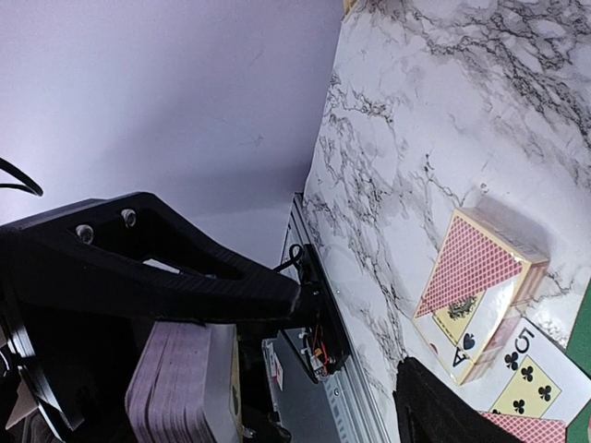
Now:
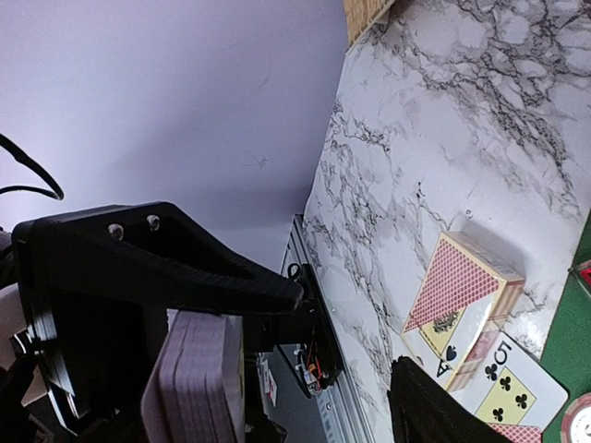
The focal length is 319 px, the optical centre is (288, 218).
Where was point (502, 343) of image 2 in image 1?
[524, 330]
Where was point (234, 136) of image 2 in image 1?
[227, 114]
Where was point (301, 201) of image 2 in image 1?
[301, 178]
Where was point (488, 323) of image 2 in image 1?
[510, 309]
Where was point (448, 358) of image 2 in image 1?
[465, 347]
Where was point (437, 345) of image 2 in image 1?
[453, 332]
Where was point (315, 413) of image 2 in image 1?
[323, 398]
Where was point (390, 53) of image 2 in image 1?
[389, 19]
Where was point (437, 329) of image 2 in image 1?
[452, 315]
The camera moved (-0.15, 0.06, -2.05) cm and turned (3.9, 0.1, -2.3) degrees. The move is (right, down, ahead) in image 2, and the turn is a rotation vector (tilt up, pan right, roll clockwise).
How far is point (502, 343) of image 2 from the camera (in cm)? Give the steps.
Match in image 1: (524, 330)
Lens distortion: too large to triangulate
Depth ~ 15.0 cm
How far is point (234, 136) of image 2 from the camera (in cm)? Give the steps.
Match in image 1: (227, 114)
Lens distortion: small
With the camera's turn undone = (227, 114) rotated by (-3.9, -0.1, 2.3) degrees = (231, 135)
Disparity in x = 231 - 234 = -3 px, too small to triangulate
Depth ~ 50.0 cm
